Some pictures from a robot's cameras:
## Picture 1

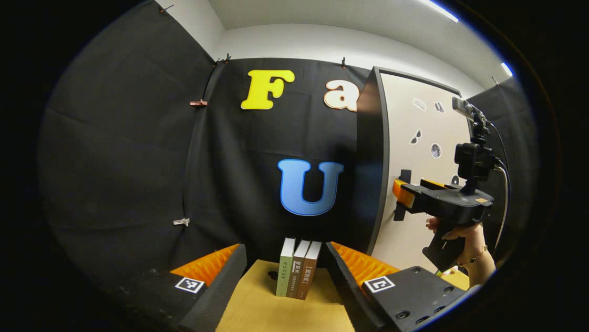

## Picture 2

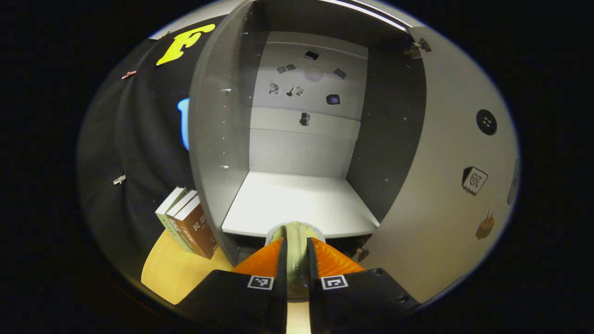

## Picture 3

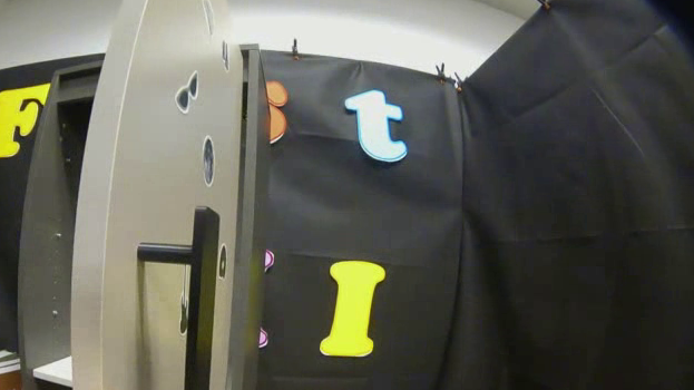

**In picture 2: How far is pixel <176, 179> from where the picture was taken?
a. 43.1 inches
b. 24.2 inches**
b. 24.2 inches

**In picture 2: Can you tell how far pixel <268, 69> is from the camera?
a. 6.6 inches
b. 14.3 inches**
b. 14.3 inches

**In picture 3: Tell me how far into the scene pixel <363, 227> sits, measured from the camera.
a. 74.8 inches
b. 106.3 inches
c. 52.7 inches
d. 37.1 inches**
d. 37.1 inches

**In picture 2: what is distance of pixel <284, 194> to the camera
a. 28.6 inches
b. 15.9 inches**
b. 15.9 inches

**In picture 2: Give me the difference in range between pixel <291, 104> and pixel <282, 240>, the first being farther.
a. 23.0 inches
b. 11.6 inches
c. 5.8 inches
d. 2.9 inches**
b. 11.6 inches

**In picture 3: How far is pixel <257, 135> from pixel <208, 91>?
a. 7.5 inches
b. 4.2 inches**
a. 7.5 inches

